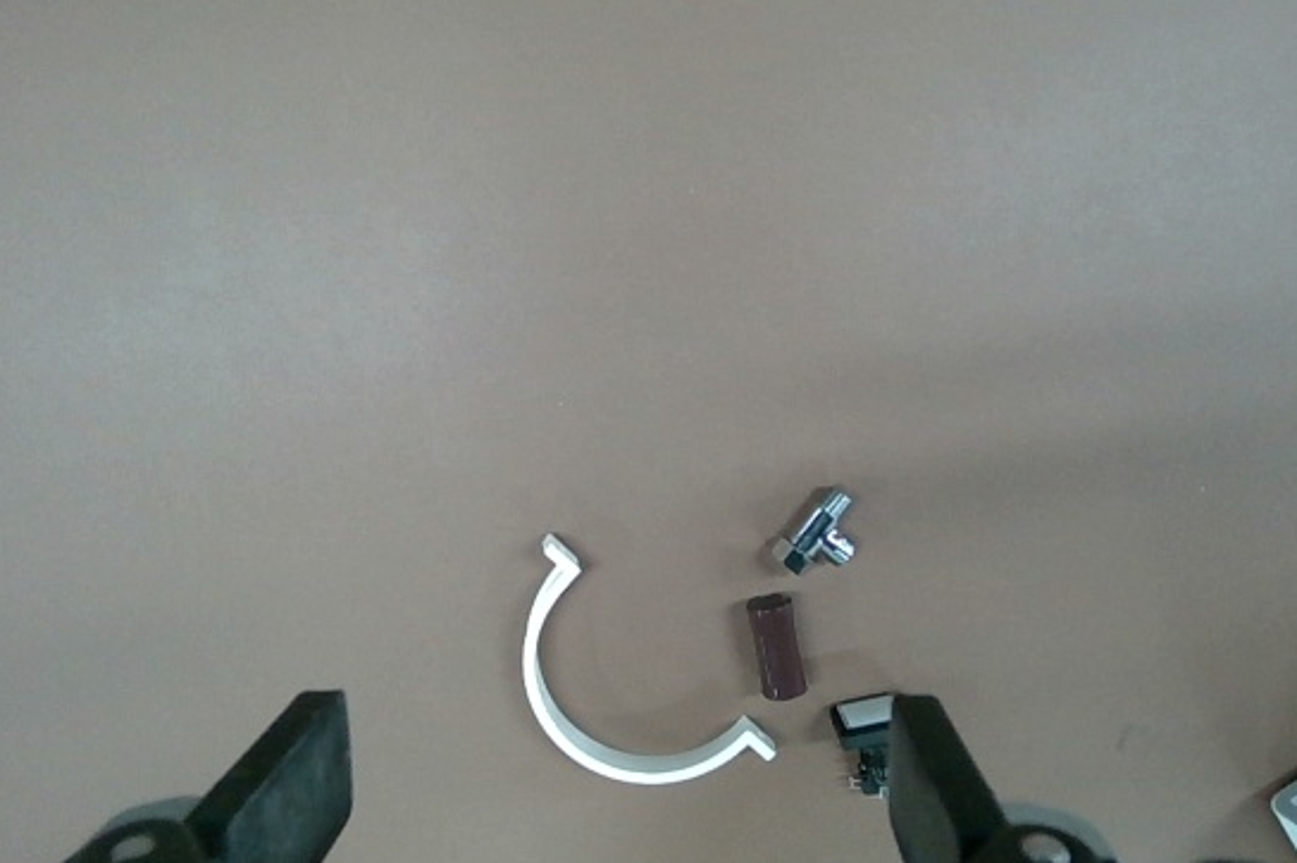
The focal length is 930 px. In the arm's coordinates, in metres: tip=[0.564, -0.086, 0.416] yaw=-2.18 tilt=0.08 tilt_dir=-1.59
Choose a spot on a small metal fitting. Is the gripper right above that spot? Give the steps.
Small metal fitting: at (821, 532)
Going straight down, the gripper lands at: (620, 467)
Offset right in the picture ≈ 0.124 m
Offset up in the picture ≈ -0.041 m
Picture right, in the arm's axes = (cos(yaw), sin(yaw)) = (cos(-2.18), sin(-2.18)) = (-0.572, -0.820)
Picture up, in the arm's axes = (-sin(yaw), cos(yaw)) = (0.820, -0.572)
Move = offset right · picture right + offset up · picture up = 0.124 · (-0.572, -0.820) + (-0.041) · (0.820, -0.572) = (-0.105, -0.078) m
Target = tip + move = (0.564, -0.086) + (-0.105, -0.078) = (0.459, -0.164) m
Distance to move = √((-0.105)² + (-0.078)²) = 0.131 m
Lined up (within 0.02 m)? 0.131 ≥ 0.02, so no
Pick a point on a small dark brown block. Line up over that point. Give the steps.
Small dark brown block: at (776, 647)
Going straight down, the gripper lands at: (620, 467)
Offset right in the picture ≈ 0.094 m
Offset up in the picture ≈ -0.112 m
Picture right, in the arm's axes = (cos(yaw), sin(yaw)) = (cos(-2.18), sin(-2.18)) = (-0.572, -0.820)
Picture up, in the arm's axes = (-sin(yaw), cos(yaw)) = (0.820, -0.572)
Move = offset right · picture right + offset up · picture up = 0.094 · (-0.572, -0.820) + (-0.112) · (0.820, -0.572) = (-0.146, -0.013) m
Target = tip + move = (0.564, -0.086) + (-0.146, -0.013) = (0.418, -0.099) m
Distance to move = √((-0.146)² + (-0.013)²) = 0.147 m
Lined up already (within 0.02 m)? 0.147 ≥ 0.02, so no
